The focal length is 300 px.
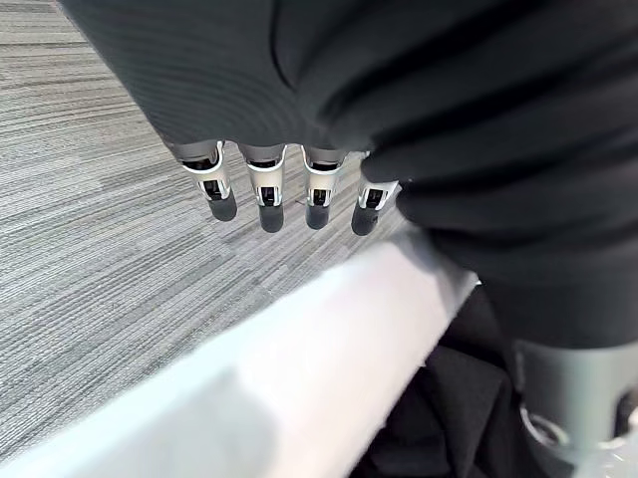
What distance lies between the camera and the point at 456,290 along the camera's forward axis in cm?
8.7

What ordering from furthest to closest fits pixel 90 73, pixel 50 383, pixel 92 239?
1. pixel 90 73
2. pixel 92 239
3. pixel 50 383

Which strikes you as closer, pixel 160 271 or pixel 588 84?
pixel 588 84

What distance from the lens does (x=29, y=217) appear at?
0.495 meters

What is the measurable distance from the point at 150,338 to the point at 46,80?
57.8 cm

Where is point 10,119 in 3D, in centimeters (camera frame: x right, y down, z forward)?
(-57.9, -23.9, 53.9)

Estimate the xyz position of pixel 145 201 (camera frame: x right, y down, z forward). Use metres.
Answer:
(-0.371, -0.099, 0.615)

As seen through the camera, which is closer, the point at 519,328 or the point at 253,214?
the point at 519,328

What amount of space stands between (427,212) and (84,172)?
28.15 inches

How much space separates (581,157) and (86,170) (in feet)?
2.442

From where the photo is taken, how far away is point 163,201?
639 mm

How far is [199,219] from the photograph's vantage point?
2.183ft

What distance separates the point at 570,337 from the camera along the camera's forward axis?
0.066 metres

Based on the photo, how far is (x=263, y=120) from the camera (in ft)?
0.242

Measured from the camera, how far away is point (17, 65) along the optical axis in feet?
1.922

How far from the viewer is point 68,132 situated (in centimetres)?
58.9

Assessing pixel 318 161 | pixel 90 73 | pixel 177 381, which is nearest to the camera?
pixel 177 381

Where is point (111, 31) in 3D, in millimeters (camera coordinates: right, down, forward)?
(-38, -39, 52)

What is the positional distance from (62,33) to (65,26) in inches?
1.09

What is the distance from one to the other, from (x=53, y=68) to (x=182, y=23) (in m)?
0.872

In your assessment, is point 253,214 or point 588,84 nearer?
point 588,84

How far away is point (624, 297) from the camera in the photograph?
5.7cm

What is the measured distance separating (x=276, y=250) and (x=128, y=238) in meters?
0.307
